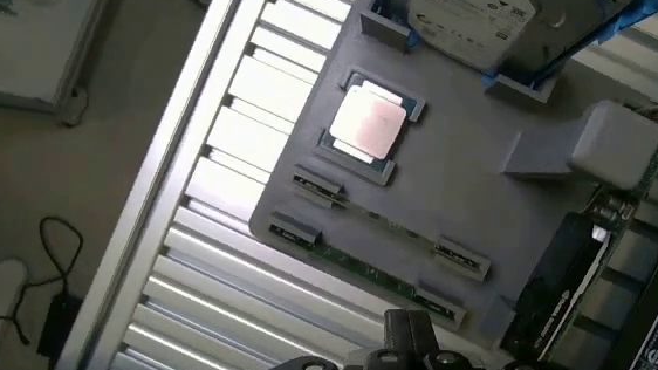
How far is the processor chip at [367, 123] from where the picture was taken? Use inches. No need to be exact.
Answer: 12 inches
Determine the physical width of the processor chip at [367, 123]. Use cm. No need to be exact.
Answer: 4 centimeters
